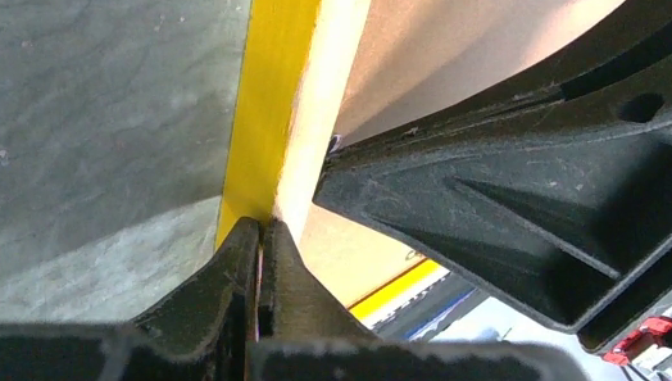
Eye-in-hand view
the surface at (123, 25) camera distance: 3.9 inches.
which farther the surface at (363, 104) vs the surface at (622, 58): The surface at (363, 104).
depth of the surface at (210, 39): 4.6 inches.
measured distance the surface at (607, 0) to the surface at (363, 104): 6.3 inches.
